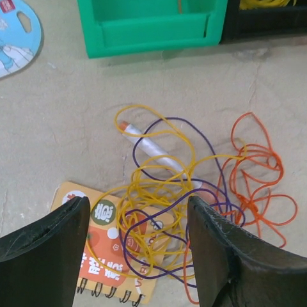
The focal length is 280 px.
The axial distance from the jaws to the white pen at (153, 145) is 0.10 meters.
Centering the tool tip on the white pen at (153, 145) calls for a sideways translation of 0.01 meters to the right.
The side-to-side move that centers the gripper on the small orange notebook at (103, 253) is 0.03 meters to the left.
